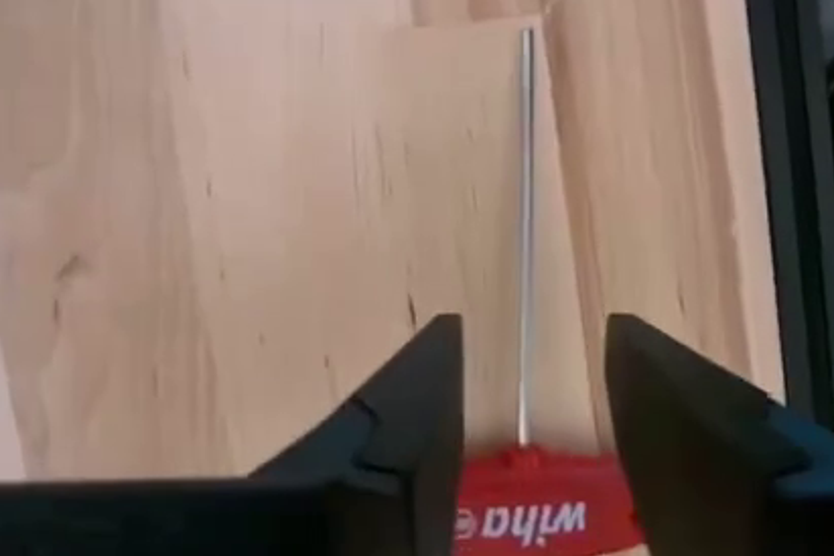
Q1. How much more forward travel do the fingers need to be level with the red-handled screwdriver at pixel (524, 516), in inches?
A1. Roughly 0.8 in.

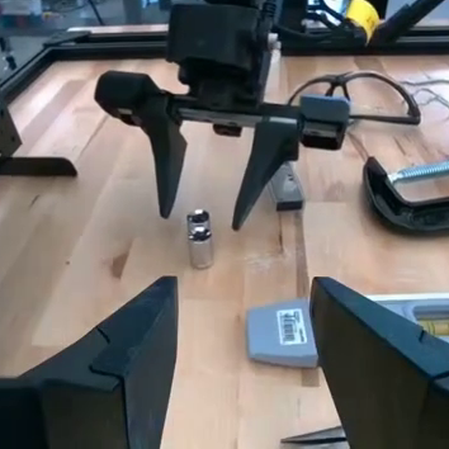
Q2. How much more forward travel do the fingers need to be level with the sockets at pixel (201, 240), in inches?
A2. Roughly 6.7 in.

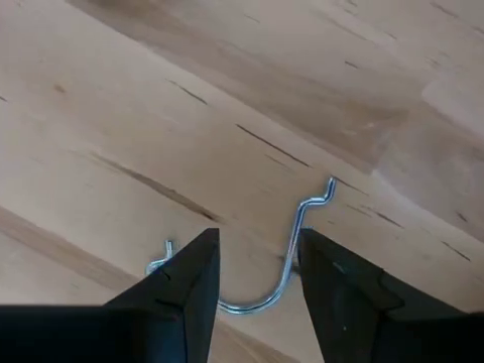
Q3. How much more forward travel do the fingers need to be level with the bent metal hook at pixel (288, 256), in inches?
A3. Roughly 1.0 in.

